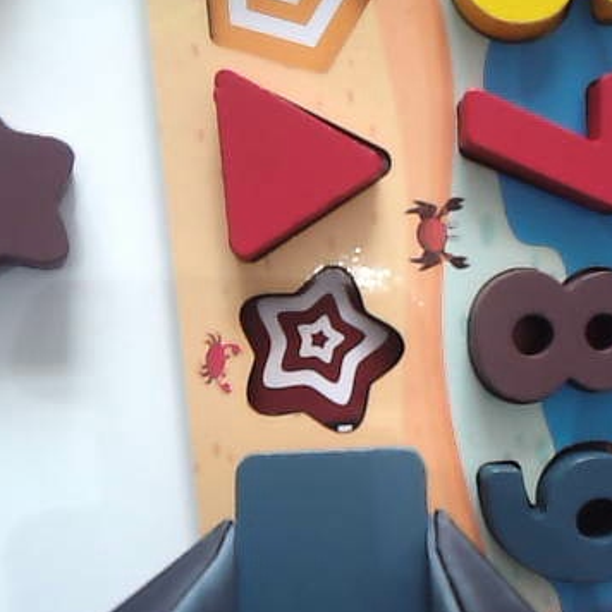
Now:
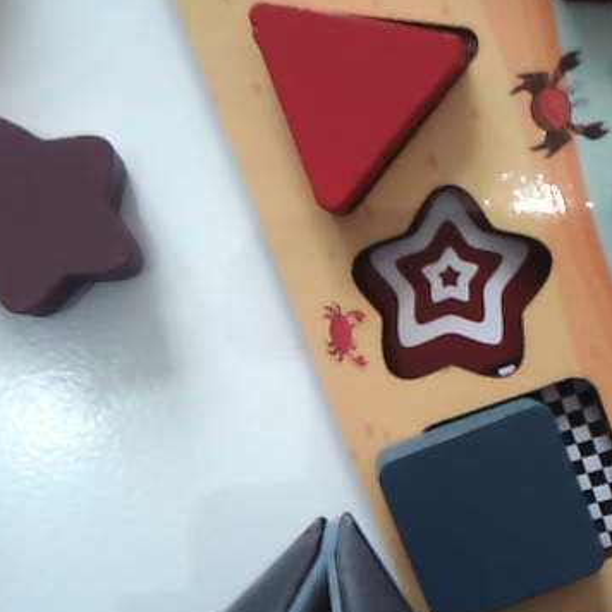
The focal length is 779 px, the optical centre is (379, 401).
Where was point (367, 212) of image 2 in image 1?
[266, 266]
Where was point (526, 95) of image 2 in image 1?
[417, 218]
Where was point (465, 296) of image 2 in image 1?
[327, 358]
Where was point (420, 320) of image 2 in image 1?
[285, 368]
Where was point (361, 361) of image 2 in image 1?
[226, 389]
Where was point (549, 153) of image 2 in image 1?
[422, 268]
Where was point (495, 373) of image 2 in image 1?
[336, 429]
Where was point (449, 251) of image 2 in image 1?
[324, 319]
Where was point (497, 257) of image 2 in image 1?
[362, 334]
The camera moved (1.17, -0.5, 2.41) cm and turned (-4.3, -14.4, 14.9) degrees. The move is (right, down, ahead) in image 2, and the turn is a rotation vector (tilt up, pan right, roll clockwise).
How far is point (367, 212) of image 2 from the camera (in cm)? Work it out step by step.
Same point in image 1: (266, 266)
Lens distortion: small
With the camera's turn undone = (266, 266) rotated by (4.3, 14.4, -14.9) degrees = (422, 215)
Parallax in x = 422 - 367 = 55 px
Pixels from centre = 422 - 379 = 43 px
Depth = (focal length · move right - pixels from centre · move ahead) / parallax = (779 · 1.17 - 43 · 2.41) / 55 = (911.43 - 103.63) / 55 = 807.8 / 55 = 14.7 cm
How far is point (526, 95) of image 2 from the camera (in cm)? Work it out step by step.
Same point in image 1: (417, 218)
Lens distortion: small
With the camera's turn undone = (417, 218) rotated by (4.3, 14.4, -14.9) degrees = (560, 117)
Parallax in x = 560 - 526 = 34 px
Pixels from centre = 560 - 379 = 181 px
Depth = (focal length · move right - pixels from centre · move ahead) / parallax = (779 · 1.17 - 181 · 2.41) / 34 = (911.43 - 436.21) / 34 = 475.22 / 34 = 14.0 cm
